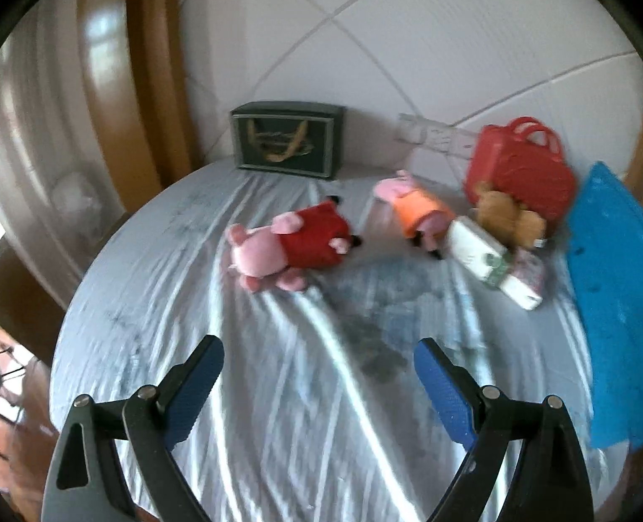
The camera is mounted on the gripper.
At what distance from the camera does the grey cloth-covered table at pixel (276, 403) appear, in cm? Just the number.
27.6
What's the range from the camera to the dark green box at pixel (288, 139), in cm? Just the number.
55.3
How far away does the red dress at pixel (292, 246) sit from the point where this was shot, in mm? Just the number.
367
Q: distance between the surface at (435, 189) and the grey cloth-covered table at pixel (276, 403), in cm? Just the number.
62.5
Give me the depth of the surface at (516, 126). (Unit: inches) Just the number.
16.6
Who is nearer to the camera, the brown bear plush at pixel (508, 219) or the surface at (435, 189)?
brown bear plush at pixel (508, 219)
